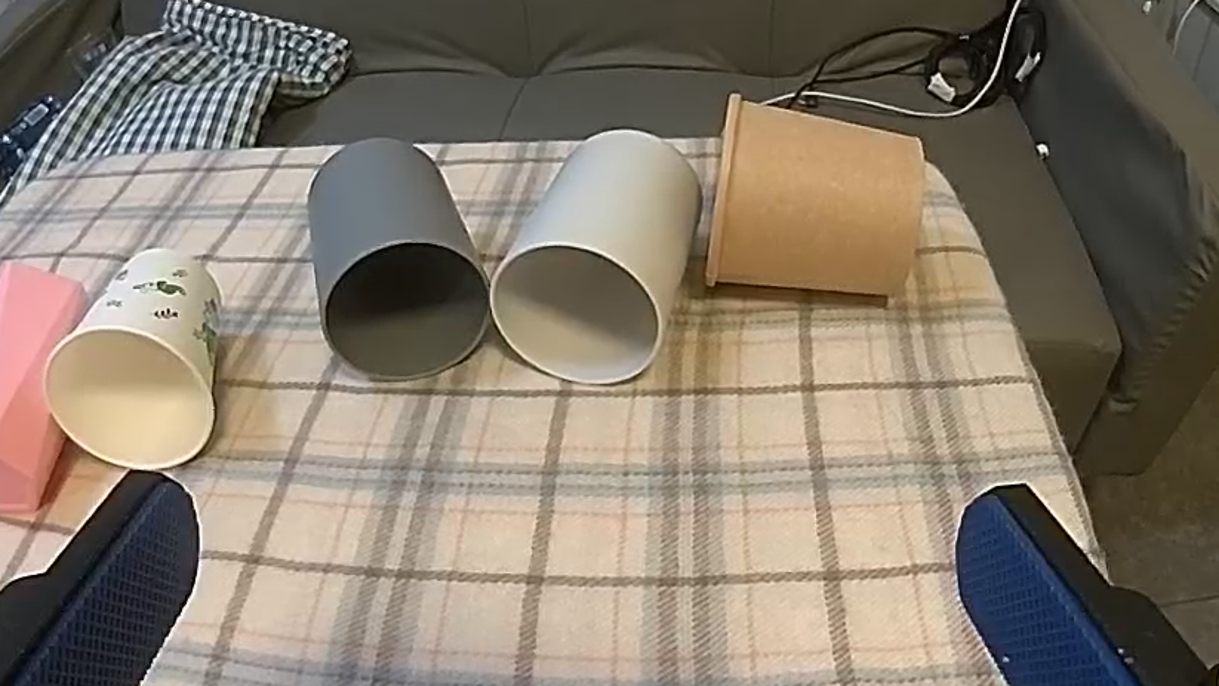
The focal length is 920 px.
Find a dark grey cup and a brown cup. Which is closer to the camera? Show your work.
Dark grey cup: pixel (405, 302), depth: about 41.3 cm
Brown cup: pixel (816, 203), depth: about 36.9 cm
Comparison: 36.9 < 41.3
Closer to the camera: brown cup
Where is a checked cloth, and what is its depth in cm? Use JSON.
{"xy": [659, 631], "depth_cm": 27.4}
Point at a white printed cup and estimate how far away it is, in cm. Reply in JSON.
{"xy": [134, 371], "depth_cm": 33.8}
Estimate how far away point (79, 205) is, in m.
0.517
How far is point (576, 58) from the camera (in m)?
1.083
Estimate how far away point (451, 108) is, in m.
1.023
